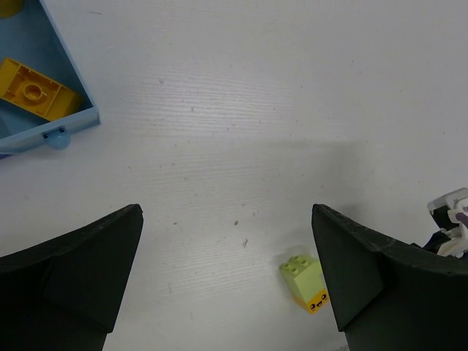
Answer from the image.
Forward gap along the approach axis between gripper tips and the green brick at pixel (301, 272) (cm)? Approximately 4.4 centimetres
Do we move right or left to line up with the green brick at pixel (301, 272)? Right
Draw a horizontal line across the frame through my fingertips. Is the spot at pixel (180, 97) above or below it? Above
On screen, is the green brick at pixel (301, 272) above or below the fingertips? Below
